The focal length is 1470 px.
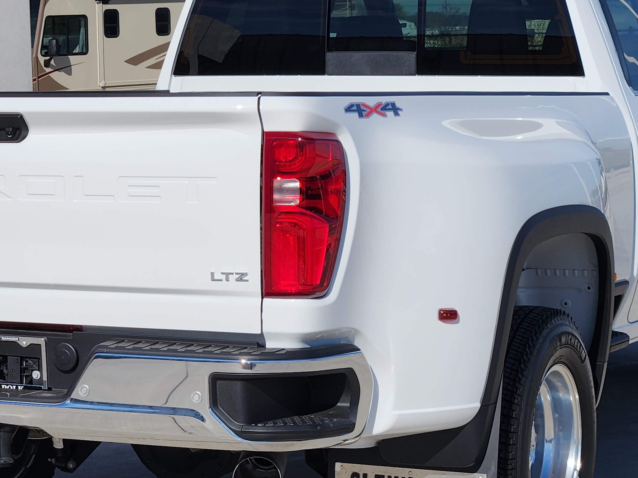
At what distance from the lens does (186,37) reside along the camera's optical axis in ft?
21.9

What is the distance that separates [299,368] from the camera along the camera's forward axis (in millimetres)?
3884

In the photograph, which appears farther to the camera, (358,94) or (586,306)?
(586,306)

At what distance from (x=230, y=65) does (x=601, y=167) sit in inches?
79.1

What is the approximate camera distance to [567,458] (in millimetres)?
5142

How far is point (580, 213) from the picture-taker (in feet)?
16.1

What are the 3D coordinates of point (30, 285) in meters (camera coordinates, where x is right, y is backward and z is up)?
(-0.83, -4.20, -0.13)

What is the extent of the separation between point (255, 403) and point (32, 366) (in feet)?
2.38

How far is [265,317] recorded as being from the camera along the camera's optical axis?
154 inches

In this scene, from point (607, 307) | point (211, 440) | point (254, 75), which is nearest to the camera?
point (211, 440)

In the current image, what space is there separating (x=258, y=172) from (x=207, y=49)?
9.38 feet

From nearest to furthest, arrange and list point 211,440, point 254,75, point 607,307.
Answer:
point 211,440
point 607,307
point 254,75

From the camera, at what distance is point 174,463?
4997 millimetres

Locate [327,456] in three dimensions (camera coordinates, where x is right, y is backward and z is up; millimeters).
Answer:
(25, -4574, -675)

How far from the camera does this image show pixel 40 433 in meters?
4.52

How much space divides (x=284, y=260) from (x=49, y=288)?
0.74 metres

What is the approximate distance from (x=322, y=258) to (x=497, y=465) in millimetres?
1072

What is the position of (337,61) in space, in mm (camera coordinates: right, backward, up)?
(78, -6383, 767)

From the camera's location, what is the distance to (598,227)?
5.09 meters

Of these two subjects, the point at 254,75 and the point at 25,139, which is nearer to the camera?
the point at 25,139

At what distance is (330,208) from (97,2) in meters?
18.9

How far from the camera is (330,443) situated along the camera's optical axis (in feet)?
13.2

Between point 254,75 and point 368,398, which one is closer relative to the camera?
point 368,398
